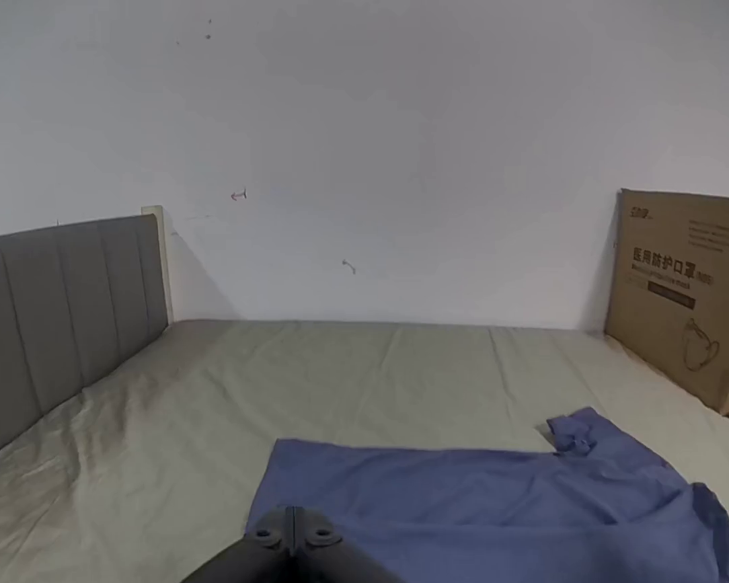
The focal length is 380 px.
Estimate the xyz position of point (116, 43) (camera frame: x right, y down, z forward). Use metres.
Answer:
(-0.782, -0.901, 0.949)

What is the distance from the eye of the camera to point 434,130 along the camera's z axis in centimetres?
107.6

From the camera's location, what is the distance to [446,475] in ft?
1.531

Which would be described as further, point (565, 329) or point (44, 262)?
point (565, 329)

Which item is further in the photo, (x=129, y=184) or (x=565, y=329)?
(x=565, y=329)

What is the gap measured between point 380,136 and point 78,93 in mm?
1054

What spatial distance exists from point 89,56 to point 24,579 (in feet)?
4.927

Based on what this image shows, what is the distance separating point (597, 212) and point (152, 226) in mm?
1411

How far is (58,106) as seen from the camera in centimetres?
97.8

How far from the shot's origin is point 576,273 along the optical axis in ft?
3.883

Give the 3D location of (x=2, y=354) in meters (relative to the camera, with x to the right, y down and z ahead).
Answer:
(-0.595, 0.083, 0.429)

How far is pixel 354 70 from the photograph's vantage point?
1.028 m

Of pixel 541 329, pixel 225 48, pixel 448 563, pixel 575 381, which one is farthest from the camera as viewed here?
pixel 541 329

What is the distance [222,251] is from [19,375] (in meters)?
0.734

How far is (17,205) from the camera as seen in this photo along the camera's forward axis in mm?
1038

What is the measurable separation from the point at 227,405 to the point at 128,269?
51.6 centimetres

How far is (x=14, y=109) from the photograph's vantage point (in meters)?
0.954

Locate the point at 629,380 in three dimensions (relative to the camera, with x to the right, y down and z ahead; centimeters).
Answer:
(68.0, 19.1, 81.1)

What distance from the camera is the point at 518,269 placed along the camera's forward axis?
117.3cm

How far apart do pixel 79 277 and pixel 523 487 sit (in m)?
0.901

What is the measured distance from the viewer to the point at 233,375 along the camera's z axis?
746 mm

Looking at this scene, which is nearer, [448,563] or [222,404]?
[448,563]

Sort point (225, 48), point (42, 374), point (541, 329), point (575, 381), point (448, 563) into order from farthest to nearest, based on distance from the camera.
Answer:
1. point (541, 329)
2. point (225, 48)
3. point (575, 381)
4. point (42, 374)
5. point (448, 563)
